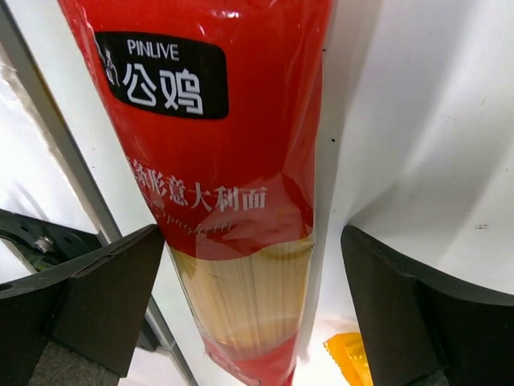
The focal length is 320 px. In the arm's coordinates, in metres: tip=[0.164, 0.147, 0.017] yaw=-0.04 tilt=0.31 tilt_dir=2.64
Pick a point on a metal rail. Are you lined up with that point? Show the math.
Metal rail: pixel (66, 142)
Where the gripper would land: (251, 231)
Error right in the image ≈ -0.108 m
Error up in the image ≈ 0.022 m
Image right, in the arm's axes = (cos(yaw), sin(yaw)) = (cos(-0.04), sin(-0.04)) = (0.999, -0.040)
Image up, in the arm's axes = (-sin(yaw), cos(yaw)) = (0.040, 0.999)
Move = error right · image right + error up · image up = -0.108 · (0.999, -0.040) + 0.022 · (0.040, 0.999) = (-0.107, 0.026) m
Target = tip + move = (0.164, 0.147) + (-0.107, 0.026) = (0.057, 0.173) m
Length of the move = √((-0.107)² + 0.026²) = 0.110 m
Lined up (within 0.02 m)? 0.110 ≥ 0.02, so no
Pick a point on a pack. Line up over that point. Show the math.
Pack: pixel (234, 161)
Where the gripper would land: (251, 231)
Error right in the image ≈ 0.003 m
Error up in the image ≈ 0.056 m
Image right, in the arm's axes = (cos(yaw), sin(yaw)) = (cos(-0.04), sin(-0.04)) = (0.999, -0.040)
Image up, in the arm's axes = (-sin(yaw), cos(yaw)) = (0.040, 0.999)
Move = error right · image right + error up · image up = 0.003 · (0.999, -0.040) + 0.056 · (0.040, 0.999) = (0.005, 0.056) m
Target = tip + move = (0.164, 0.147) + (0.005, 0.056) = (0.169, 0.203) m
Length of the move = √(0.005² + 0.056²) = 0.056 m
Already lined up (within 0.02 m)? 0.056 ≥ 0.02, so no
